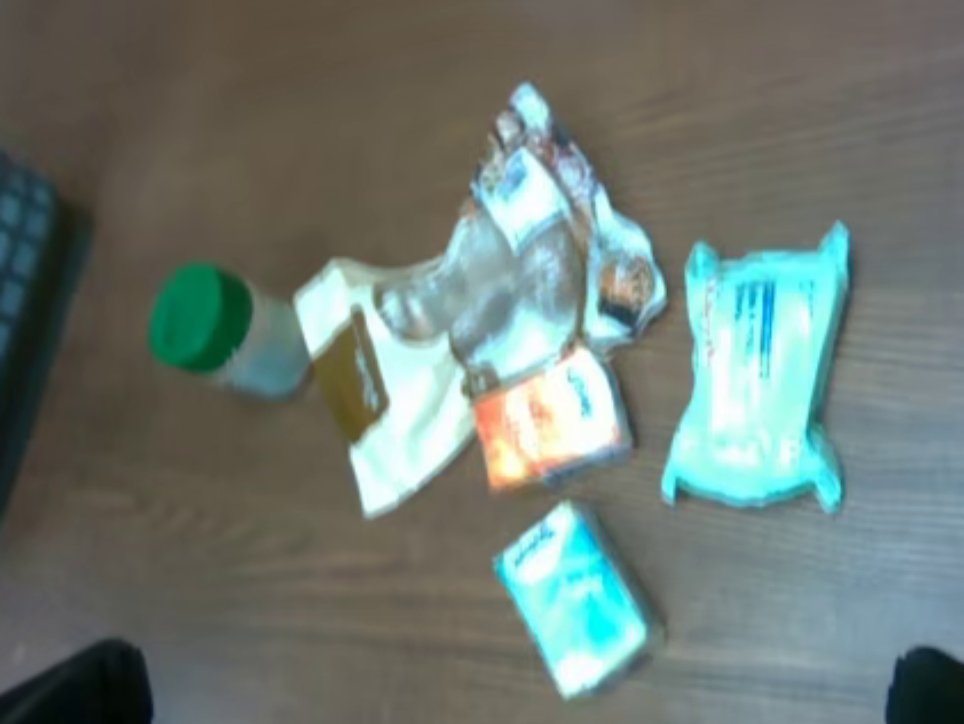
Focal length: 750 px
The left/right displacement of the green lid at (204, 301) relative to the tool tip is 19.7 centimeters left.
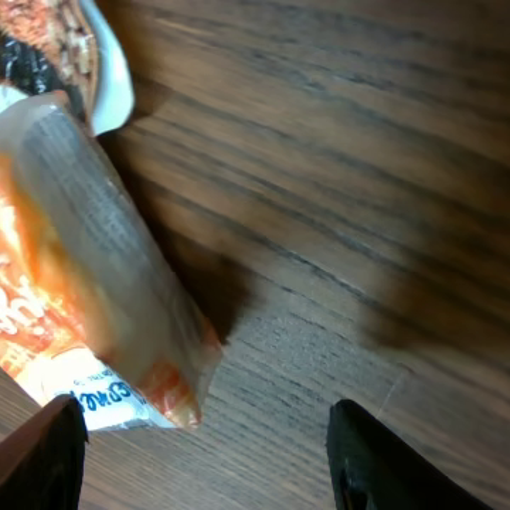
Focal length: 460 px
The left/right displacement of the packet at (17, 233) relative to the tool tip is 3.6 centimeters left.
